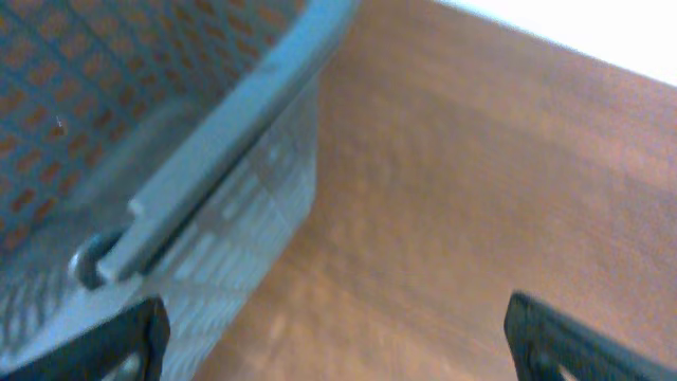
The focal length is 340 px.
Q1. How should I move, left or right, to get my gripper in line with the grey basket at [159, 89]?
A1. left

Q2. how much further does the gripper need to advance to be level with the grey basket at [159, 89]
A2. around 34.6 centimetres

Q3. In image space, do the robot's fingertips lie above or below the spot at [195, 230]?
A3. below

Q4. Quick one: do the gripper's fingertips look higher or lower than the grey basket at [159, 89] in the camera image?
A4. lower

